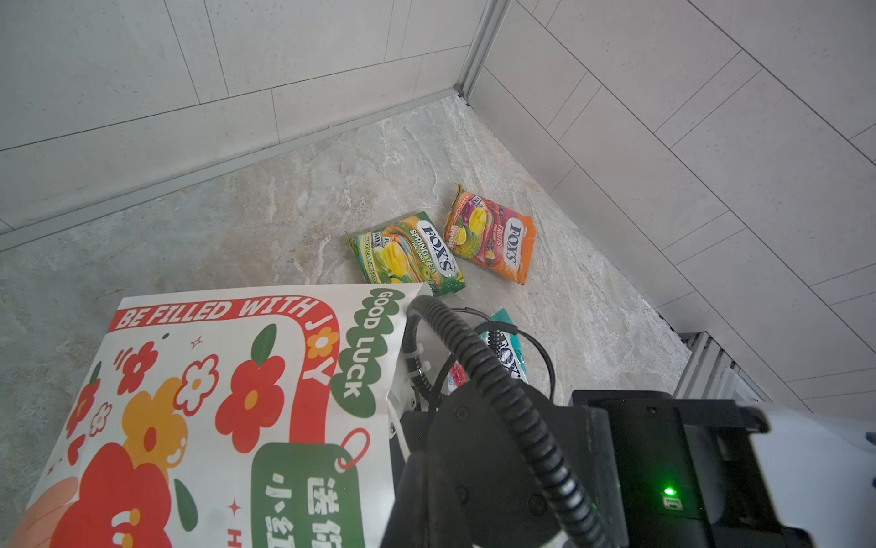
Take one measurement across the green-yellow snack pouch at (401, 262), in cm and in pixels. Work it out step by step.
Physical span ≈ 14.0 cm
Endpoints: (363, 275), (449, 248)
Span in pixels = sqrt((449 - 363)^2 + (275 - 248)^2) = 90 px
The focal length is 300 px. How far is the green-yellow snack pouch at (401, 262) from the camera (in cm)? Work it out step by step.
Distance = focal length * physical span / span in pixels = 300 * 14.0 / 90 = 46.7 cm
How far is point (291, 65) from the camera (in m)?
0.440
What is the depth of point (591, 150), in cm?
62.3
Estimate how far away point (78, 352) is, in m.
0.316
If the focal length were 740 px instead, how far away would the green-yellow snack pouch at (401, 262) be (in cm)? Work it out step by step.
Distance = focal length * physical span / span in pixels = 740 * 14.0 / 90 = 115.1 cm
